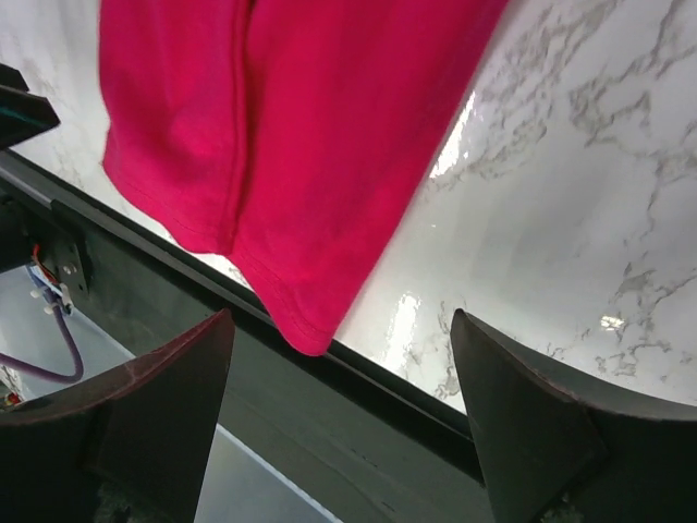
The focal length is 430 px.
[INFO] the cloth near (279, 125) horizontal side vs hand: left
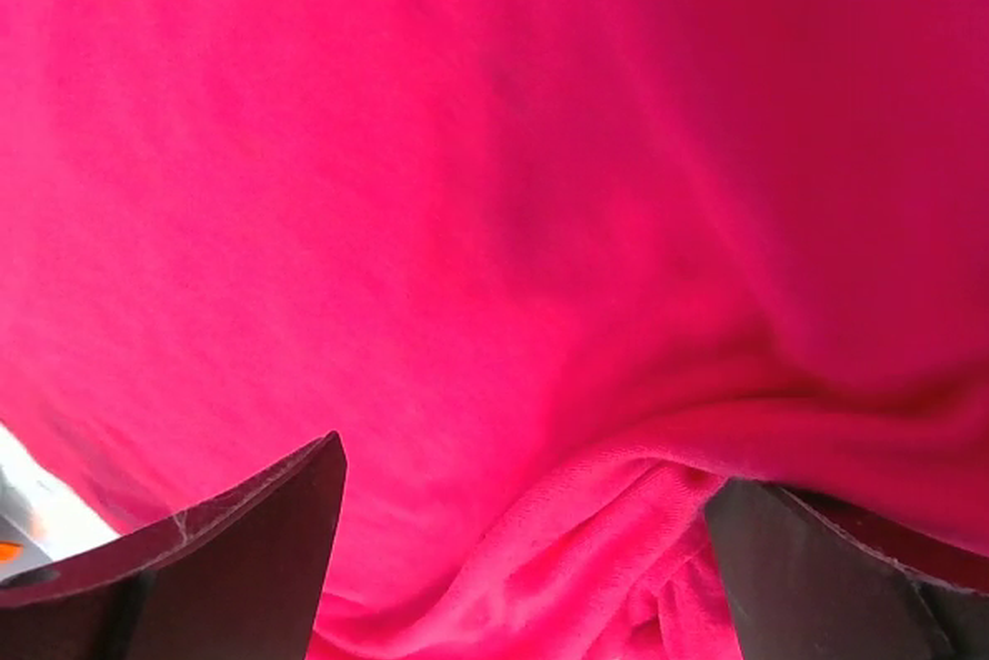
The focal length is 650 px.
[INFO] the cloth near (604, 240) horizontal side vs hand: right
